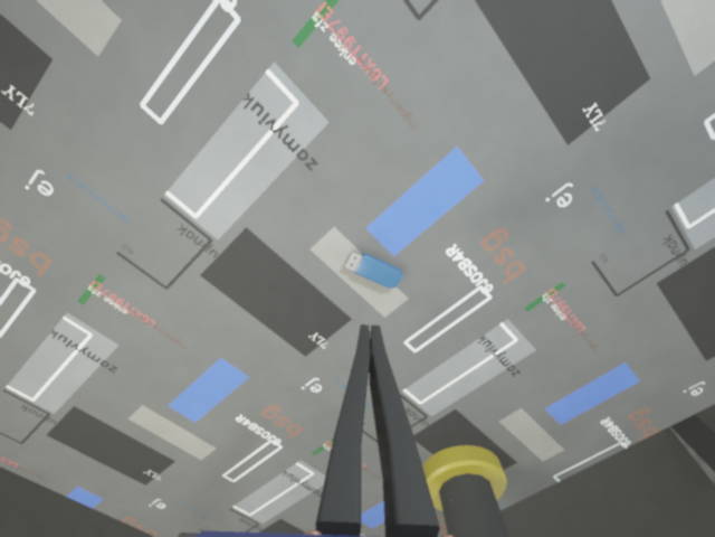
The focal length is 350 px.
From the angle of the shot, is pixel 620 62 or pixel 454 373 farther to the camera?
pixel 454 373

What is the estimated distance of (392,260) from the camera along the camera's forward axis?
27.7 centimetres

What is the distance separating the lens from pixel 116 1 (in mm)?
202

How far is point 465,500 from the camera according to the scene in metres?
0.340

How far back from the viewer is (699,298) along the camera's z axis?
297 millimetres

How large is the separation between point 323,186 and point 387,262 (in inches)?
3.03

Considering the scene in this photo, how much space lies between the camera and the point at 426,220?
0.263 meters

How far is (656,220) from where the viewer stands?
0.871ft

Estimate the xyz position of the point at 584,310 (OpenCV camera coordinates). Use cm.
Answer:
(19.5, 3.6, 30.0)

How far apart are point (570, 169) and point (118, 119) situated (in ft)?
1.011

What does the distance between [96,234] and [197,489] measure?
1.014 ft

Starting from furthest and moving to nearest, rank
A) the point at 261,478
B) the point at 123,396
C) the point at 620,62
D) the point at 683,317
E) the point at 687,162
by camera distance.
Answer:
the point at 261,478, the point at 123,396, the point at 683,317, the point at 687,162, the point at 620,62

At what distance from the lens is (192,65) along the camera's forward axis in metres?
0.216

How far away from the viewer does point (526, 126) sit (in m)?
0.235

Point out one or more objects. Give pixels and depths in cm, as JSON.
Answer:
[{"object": "plug", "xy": [374, 270], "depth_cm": 27.2}]

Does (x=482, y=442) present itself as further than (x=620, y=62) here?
Yes

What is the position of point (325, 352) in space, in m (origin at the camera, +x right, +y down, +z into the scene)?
(-0.029, 0.076, 0.316)

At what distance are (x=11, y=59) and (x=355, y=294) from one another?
0.879ft
